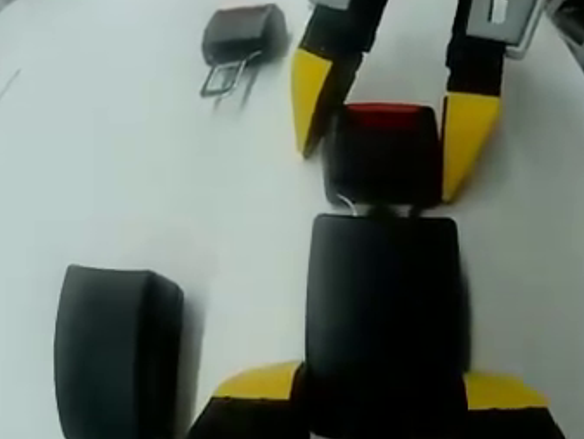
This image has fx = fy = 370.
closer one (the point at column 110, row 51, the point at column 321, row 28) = The point at column 321, row 28
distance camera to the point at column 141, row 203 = 185 mm
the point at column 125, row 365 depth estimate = 113 mm
